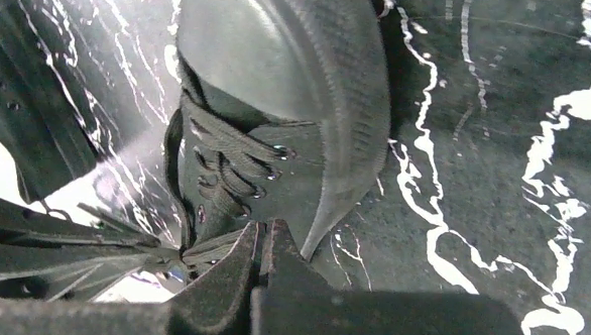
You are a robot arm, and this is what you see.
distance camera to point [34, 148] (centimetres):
38.4
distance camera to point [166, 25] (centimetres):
22.9
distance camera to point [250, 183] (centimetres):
17.8
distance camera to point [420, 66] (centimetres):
15.1
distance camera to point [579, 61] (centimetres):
11.9
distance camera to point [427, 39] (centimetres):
14.3
